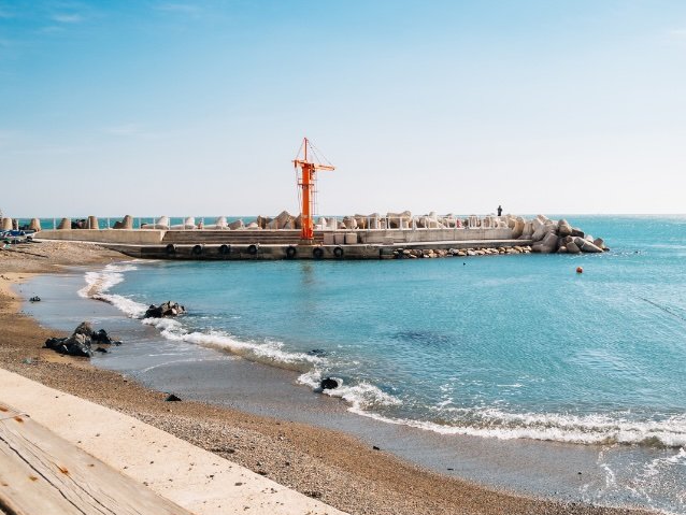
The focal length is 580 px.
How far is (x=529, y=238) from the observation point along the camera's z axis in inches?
2045

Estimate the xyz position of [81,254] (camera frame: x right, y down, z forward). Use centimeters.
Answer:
(-1775, -23, 4049)

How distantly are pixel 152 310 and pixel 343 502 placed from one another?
1409 cm

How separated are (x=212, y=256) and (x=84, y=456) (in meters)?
41.8

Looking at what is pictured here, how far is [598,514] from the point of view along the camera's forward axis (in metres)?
5.97

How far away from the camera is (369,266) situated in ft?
128

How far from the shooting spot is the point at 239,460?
6194 millimetres

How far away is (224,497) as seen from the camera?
4.08 metres

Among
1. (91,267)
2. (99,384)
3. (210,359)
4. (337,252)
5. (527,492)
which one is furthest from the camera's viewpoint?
(337,252)

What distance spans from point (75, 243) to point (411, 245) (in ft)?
82.0

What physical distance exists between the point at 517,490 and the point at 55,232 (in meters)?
46.6

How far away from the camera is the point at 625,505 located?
20.3 feet

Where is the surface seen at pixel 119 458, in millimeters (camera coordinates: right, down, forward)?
(-1772, 1603, 4764)

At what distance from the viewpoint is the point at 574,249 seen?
50406 millimetres

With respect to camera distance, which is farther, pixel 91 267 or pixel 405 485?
pixel 91 267

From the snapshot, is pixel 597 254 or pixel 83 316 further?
pixel 597 254

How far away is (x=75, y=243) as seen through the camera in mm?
43360

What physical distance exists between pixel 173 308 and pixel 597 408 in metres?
13.4

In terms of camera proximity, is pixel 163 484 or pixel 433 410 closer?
pixel 163 484

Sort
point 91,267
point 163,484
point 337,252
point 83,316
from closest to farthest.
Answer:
point 163,484
point 83,316
point 91,267
point 337,252

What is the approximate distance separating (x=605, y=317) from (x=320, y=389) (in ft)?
41.8

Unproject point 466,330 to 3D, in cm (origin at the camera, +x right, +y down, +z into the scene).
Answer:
(357, 212, 1658)

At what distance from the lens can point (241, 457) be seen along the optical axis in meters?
6.33
